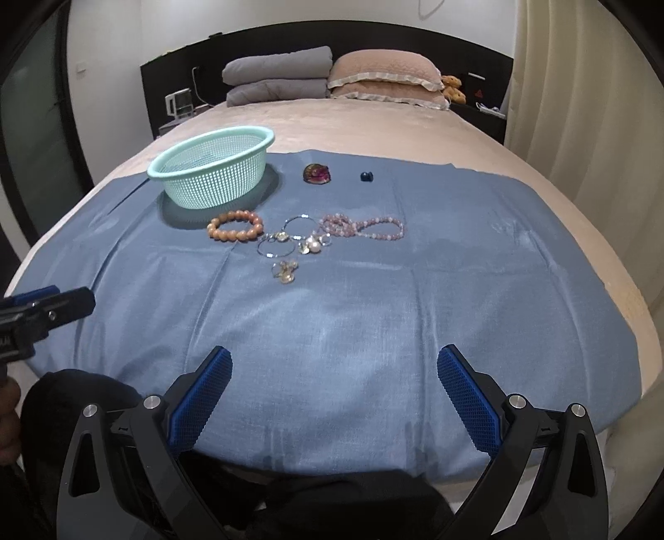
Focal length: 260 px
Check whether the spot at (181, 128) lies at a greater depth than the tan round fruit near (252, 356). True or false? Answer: I'd need a view that shows the tan round fruit, and this one doesn't.
